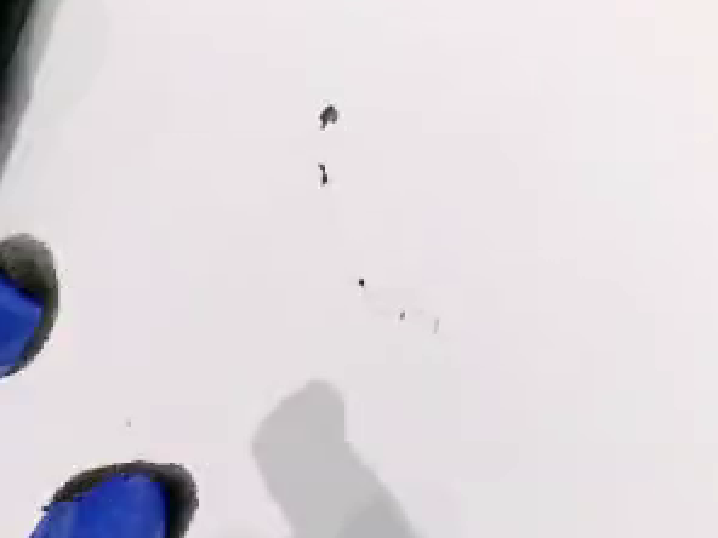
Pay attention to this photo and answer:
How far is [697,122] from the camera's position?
11.3 cm

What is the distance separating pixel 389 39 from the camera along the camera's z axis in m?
0.15

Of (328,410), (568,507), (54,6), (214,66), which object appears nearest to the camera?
(568,507)

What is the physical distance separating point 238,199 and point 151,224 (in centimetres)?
2.4

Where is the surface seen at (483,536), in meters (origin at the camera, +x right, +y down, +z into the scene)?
(0.014, 0.029, 0.121)

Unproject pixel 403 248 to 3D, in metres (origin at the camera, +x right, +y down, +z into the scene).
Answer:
(0.006, -0.003, 0.139)

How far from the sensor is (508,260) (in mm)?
126

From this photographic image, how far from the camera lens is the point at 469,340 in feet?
0.42

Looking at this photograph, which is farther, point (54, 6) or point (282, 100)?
point (54, 6)

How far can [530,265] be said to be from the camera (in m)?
0.12

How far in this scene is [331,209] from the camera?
15.1 centimetres

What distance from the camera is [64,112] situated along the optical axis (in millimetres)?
221

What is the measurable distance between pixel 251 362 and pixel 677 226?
0.217 feet

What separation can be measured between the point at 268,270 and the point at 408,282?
0.03 meters

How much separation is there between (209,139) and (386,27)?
0.04 meters

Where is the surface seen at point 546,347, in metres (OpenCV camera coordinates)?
(0.020, 0.009, 0.120)

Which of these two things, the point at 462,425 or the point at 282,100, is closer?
the point at 462,425

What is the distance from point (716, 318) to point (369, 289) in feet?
0.15

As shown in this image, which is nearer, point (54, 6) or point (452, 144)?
point (452, 144)

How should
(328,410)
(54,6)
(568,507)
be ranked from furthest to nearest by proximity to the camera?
(54,6) → (328,410) → (568,507)

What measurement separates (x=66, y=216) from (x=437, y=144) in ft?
0.32

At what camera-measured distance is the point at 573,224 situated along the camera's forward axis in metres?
0.12

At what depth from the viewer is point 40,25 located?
24.0cm
